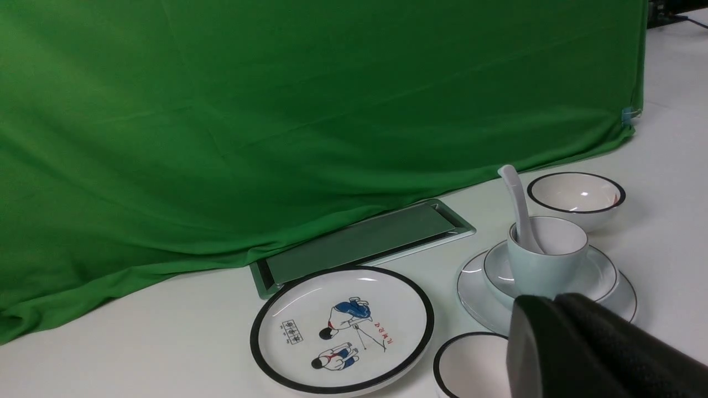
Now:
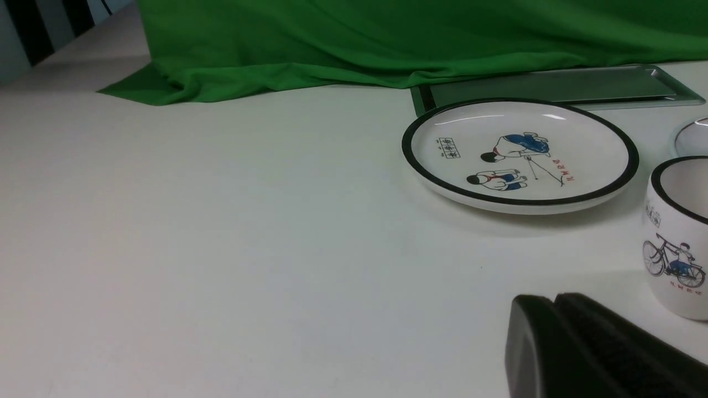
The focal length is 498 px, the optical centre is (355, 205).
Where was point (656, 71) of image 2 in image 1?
[438, 205]
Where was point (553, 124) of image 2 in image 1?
[369, 286]
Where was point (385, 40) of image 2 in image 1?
[217, 228]
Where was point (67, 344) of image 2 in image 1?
out of view
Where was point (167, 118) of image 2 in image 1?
[12, 359]
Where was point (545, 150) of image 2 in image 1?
[367, 314]
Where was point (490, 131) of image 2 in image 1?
[323, 303]
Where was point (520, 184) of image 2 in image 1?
[353, 359]
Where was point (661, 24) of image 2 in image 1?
[432, 168]
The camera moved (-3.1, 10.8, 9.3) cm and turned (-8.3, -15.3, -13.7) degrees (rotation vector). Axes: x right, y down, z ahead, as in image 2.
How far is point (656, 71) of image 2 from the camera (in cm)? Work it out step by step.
In image 1: (438, 205)
Lens distortion: small
Without the rotation = (438, 205) rotated by (8.3, 15.3, 13.7) degrees = (591, 168)
Parallax in y = 168 - 71 = 97 px
Pixels from centre = 168 - 205 = -37 px
Depth = (focal length · move down - pixels from centre · move ahead) / parallax = (498 · 10.8 - (-37) · 9.3) / 97 = (5378.4 - (-344.1)) / 97 = 5722.5 / 97 = 59.0 cm
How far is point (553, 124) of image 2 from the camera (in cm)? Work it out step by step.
In image 1: (369, 286)
Lens distortion: small
Without the rotation = (369, 286) rotated by (8.3, 15.3, 13.7) degrees = (492, 232)
Parallax in y = 232 - 124 = 108 px
Pixels from centre = 232 - 205 = 27 px
Depth = (focal length · move down - pixels from centre · move ahead) / parallax = (498 · 10.8 - 27 · 9.3) / 108 = (5378.4 - 251.1) / 108 = 5127.3 / 108 = 47.5 cm
